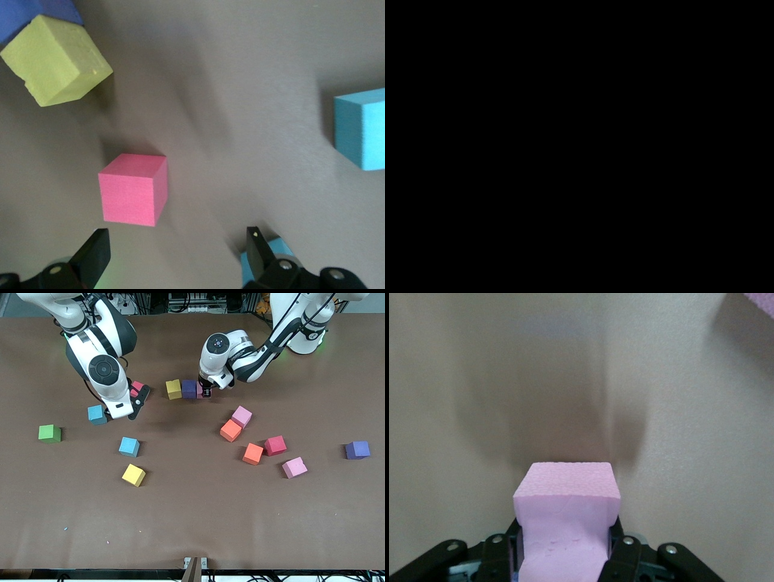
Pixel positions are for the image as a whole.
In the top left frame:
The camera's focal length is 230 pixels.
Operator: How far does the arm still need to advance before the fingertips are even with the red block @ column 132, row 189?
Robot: 7.9 cm
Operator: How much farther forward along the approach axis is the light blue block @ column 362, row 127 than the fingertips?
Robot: 3.5 cm
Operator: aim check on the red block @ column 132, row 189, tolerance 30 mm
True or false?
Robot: False
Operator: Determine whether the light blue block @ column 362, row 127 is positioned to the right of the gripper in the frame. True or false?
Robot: True
